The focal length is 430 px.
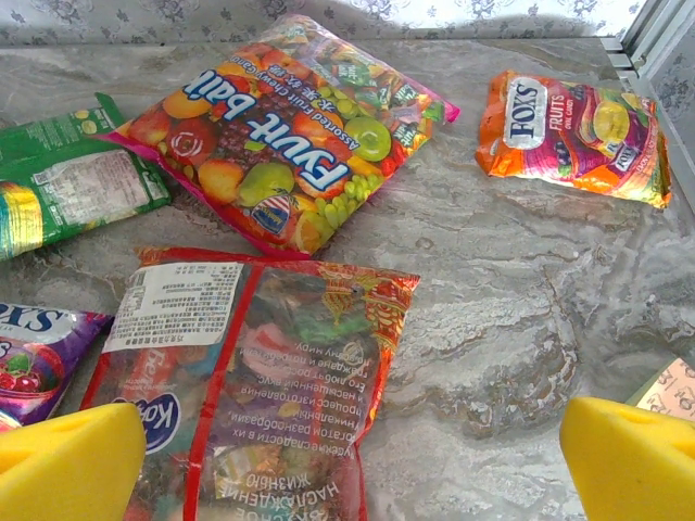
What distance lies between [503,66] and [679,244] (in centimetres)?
24.7

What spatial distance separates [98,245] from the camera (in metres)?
0.35

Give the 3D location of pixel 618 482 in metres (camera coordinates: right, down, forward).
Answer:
(0.049, 0.040, 0.076)

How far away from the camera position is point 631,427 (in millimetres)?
74

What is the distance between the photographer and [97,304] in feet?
1.06

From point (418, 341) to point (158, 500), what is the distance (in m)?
0.19

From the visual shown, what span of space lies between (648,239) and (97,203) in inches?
17.99

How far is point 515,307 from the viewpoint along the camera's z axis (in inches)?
12.71

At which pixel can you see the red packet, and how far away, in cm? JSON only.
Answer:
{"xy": [261, 380], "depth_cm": 24.7}

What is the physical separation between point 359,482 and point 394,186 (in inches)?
9.49

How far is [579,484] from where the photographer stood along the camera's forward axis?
0.09 m

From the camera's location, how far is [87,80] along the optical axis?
1.451 feet

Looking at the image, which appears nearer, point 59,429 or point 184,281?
point 59,429

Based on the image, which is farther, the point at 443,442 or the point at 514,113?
the point at 514,113

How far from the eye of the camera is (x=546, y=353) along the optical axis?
0.31 m

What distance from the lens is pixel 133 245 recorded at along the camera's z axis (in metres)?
0.35

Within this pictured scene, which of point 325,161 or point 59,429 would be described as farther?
point 325,161

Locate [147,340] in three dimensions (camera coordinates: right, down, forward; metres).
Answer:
(-0.128, 0.050, 0.268)
